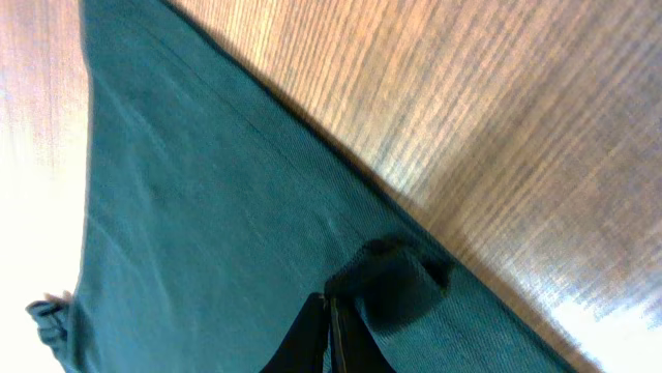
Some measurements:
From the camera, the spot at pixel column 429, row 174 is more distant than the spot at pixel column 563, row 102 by 2.3 centimeters.
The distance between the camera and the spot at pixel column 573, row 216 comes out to 8.2 centimeters.
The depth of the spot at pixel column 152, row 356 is 26.3 centimeters.
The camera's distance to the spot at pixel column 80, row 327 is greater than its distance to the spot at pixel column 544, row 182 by 26.9 centimeters.
